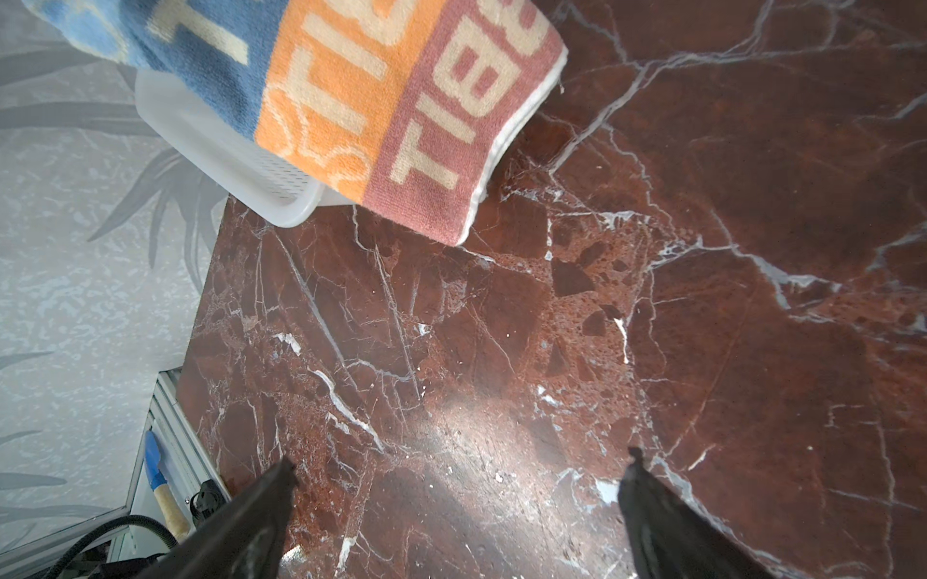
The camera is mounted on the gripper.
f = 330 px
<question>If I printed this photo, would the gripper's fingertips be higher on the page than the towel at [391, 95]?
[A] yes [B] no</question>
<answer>B</answer>
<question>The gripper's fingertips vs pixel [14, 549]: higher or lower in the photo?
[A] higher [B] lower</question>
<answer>A</answer>
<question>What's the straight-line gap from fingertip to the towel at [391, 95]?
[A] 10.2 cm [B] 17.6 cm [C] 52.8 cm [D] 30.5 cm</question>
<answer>B</answer>
